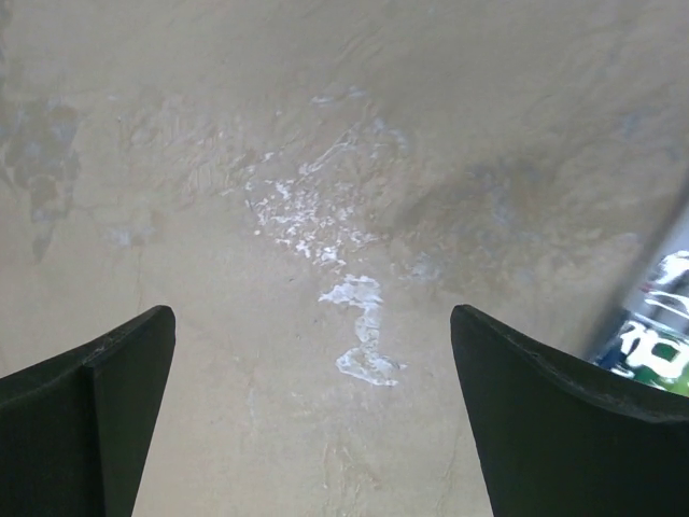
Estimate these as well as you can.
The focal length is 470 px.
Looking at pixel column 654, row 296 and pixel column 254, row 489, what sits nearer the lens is pixel column 654, row 296.
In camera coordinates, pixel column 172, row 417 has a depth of 303 mm.
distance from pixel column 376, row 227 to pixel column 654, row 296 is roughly 117 mm
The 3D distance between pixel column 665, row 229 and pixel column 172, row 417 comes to 290 mm.
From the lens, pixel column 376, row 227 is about 225 mm away.
